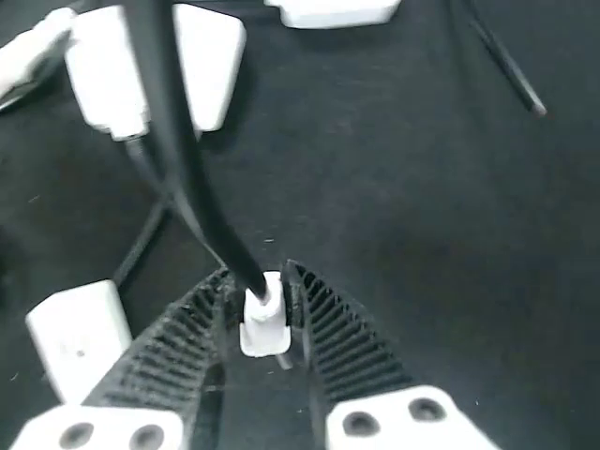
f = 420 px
**Let me know how far beyond the plug at (x=264, y=322) the point at (x=379, y=192) sits along the viewing direction. I need it in cm.**
8.7

**Say the depth of the point at (x=588, y=314). I need it in cm.**
21.0

**What's the distance from my viewpoint to the point at (x=197, y=325) in cm?**
10.1

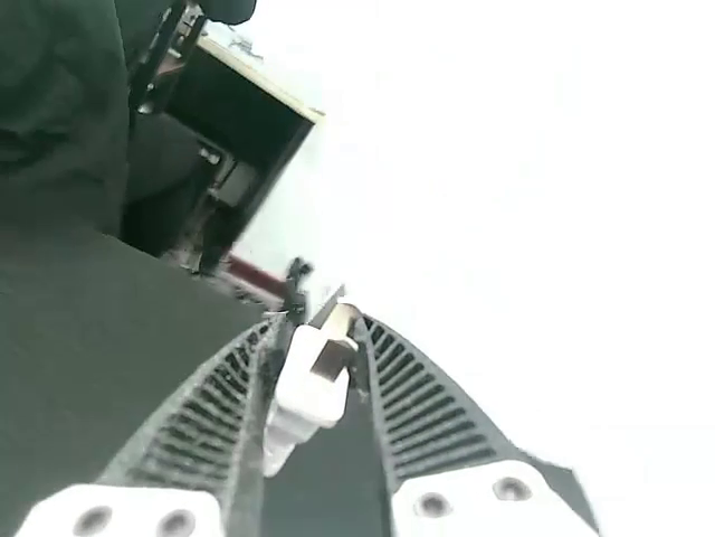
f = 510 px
**Say the depth of the white plug at (x=312, y=380). I need it in cm.**
11.7

**What's the distance from my viewpoint to the point at (x=655, y=311) in cm?**
104.5

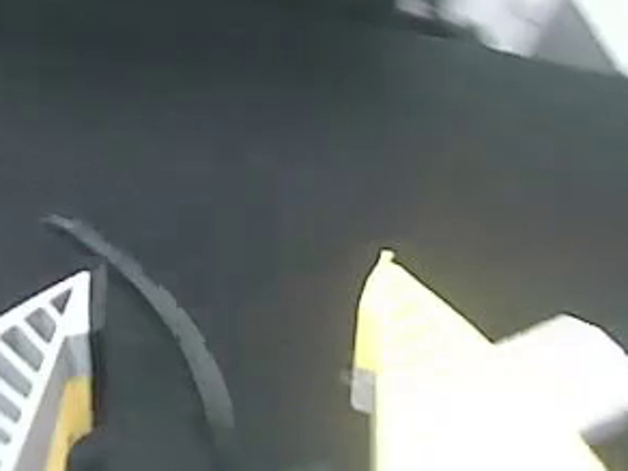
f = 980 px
**Say the depth of the point at (x=454, y=269). I need it in cm.**
37.5

**What's the distance from my viewpoint to the point at (x=106, y=235) in cm?**
32.6

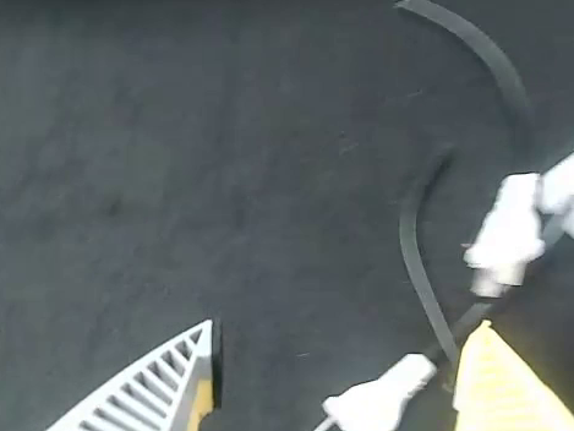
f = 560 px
**Say the depth of the white two-prong plug at (x=371, y=413). I need it in cm.**
19.7

**What's the distance from my viewpoint to the point at (x=337, y=186) in cm?**
25.3

